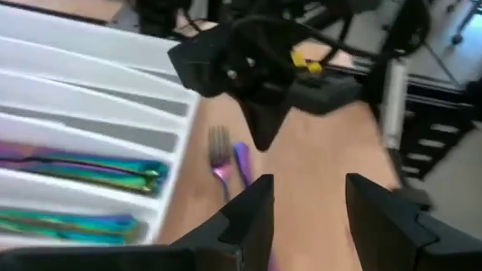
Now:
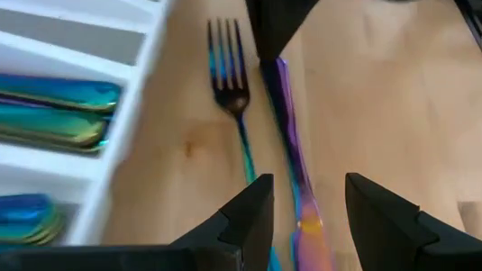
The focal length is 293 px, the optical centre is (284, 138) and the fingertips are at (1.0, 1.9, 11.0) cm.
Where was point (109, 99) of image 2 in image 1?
[160, 170]
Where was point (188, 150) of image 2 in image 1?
[196, 197]
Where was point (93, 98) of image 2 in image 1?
[150, 169]
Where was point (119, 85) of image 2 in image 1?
[165, 162]
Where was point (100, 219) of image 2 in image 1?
[158, 229]
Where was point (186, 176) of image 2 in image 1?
[193, 211]
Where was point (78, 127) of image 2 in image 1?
[144, 183]
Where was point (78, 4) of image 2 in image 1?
[138, 118]
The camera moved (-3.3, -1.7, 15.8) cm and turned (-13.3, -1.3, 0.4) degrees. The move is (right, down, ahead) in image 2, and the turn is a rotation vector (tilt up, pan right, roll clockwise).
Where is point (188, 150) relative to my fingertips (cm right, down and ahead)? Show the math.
Match in image 1: (196, 197)
Lens distortion: small
Without the rotation = (196, 197) rotated by (13.3, 1.3, -0.4) degrees = (205, 129)
Parallax in y = 129 - 150 = -21 px
Pixels from centre = 129 - 138 = -9 px
Depth = (focal length * move down - pixels from centre * move ahead) / parallax = (293 * (-1.7) - (-9) * 15.8) / (-21) = (-498.1 - (-142.2)) / (-21) = -355.9 / (-21) = 16.9 cm
Right of the camera = (x - centre x) * depth / focal length = (188 - 284) * 16.9 / 293 = -5.5 cm
Down from the camera = (y - centre y) * depth / focal length = (150 - 138) * 16.9 / 293 = 0.7 cm
From the fingertips = (right, down, depth) - fingertips = (-5.5, 0.7, 16.9) - (1.0, 1.9, 11.0) = (-6.5, -1.2, 5.9) cm
Would closing now pinch that exact spot? no
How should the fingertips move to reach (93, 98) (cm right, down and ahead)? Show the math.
Match in image 1: (150, 169)
Lens distortion: small
Without the rotation = (150, 169) rotated by (13.3, 1.3, -0.4) degrees = (158, 102)
Parallax in x = 158 - 93 = 65 px
Pixels from centre = 158 - 284 = -126 px
Depth = (focal length * move right - pixels from centre * move ahead) / parallax = (293 * (-3.3) - (-126) * 15.8) / 65 = (-966.9 - (-1990.8)) / 65 = 1023.9 / 65 = 15.8 cm
Right of the camera ~ -10.5 cm
Down from the camera ~ -2.1 cm
From the fingertips = (right, down, depth) - fingertips = (-10.5, -2.1, 15.8) - (1.0, 1.9, 11.0) = (-11.5, -4.0, 4.8) cm
Would closing now pinch that exact spot? no
